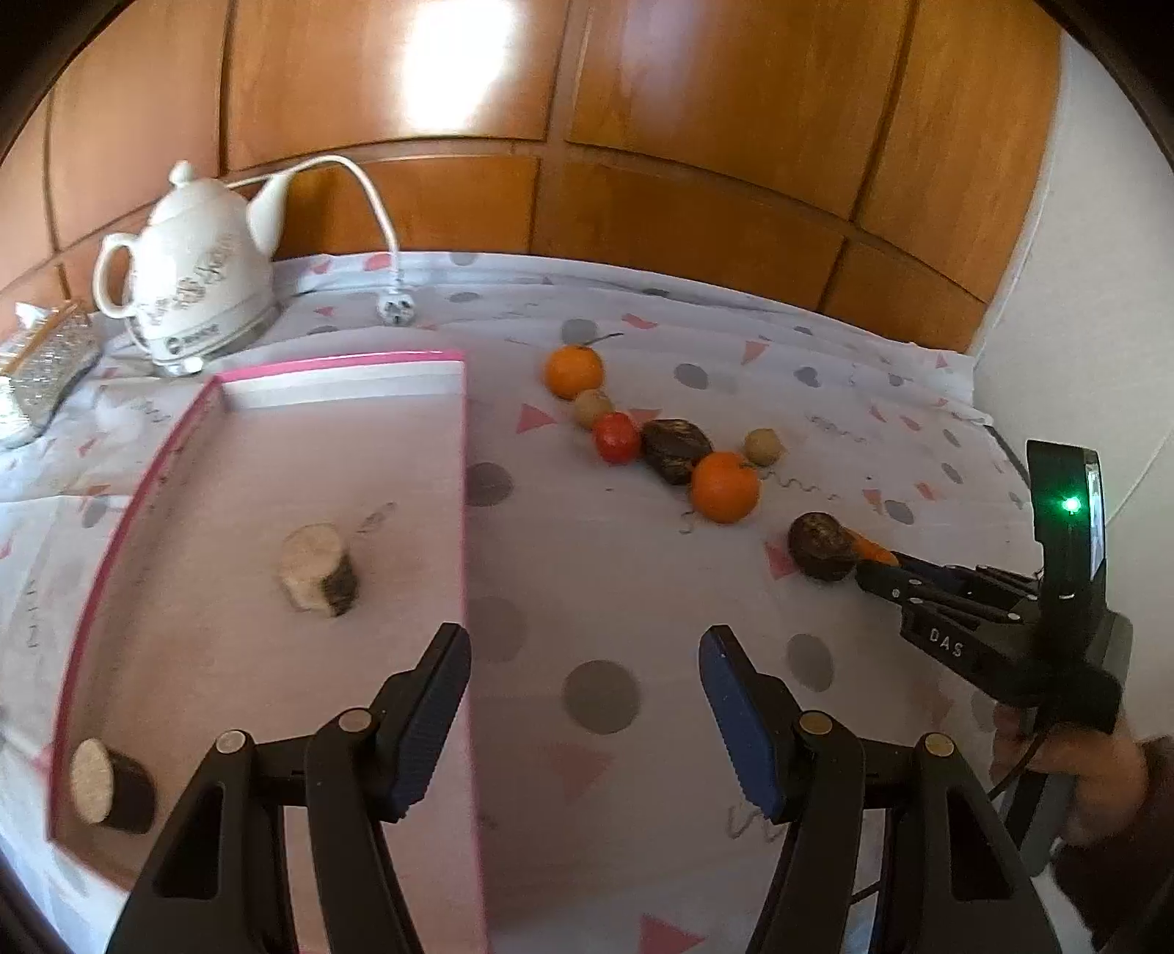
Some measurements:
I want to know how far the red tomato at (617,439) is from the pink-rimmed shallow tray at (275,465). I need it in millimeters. Looks like 196 mm.
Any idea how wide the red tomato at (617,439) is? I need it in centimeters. I'd put it at 2.5 cm.
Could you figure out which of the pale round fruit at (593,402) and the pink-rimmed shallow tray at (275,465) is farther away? the pale round fruit
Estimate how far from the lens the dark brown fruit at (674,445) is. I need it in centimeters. It's 24.9 cm away.
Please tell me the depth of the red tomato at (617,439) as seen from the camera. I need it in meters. That's 0.246 m.
